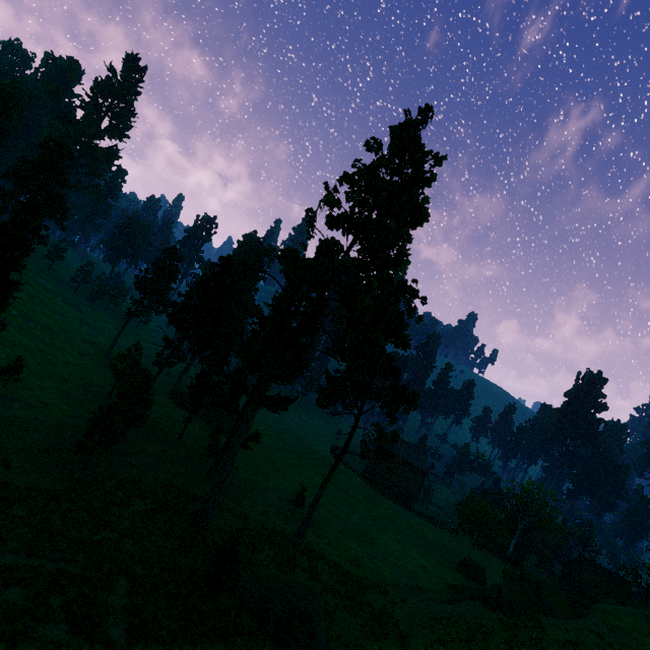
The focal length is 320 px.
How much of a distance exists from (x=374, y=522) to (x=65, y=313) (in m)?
70.2

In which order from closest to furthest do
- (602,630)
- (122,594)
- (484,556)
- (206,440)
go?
(122,594), (602,630), (206,440), (484,556)

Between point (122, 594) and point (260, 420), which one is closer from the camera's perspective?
point (122, 594)

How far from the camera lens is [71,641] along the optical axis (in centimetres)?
1124

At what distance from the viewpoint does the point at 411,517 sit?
61.6 meters

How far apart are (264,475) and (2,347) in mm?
37734

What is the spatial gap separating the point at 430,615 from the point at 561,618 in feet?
34.1

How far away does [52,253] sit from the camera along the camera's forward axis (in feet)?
262

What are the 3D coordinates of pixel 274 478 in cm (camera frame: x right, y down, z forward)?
(-772, 2364, 4994)

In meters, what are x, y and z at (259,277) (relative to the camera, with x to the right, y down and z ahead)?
(-14.54, -10.48, 72.12)

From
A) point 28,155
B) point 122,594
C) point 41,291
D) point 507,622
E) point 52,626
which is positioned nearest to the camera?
point 52,626

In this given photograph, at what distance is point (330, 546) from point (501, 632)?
1805cm

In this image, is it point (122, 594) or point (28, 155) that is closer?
point (122, 594)

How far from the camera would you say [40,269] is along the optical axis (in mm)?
75688

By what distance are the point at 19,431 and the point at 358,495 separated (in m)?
49.9

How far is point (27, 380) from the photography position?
3803 cm

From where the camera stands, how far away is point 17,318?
164 feet

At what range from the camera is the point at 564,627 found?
24.0 metres

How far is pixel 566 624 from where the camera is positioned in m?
24.7

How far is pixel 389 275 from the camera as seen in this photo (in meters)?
31.4

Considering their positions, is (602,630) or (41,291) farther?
(41,291)

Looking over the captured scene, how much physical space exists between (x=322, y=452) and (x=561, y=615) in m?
49.4

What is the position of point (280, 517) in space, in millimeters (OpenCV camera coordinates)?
(-5174, 22540, 38062)
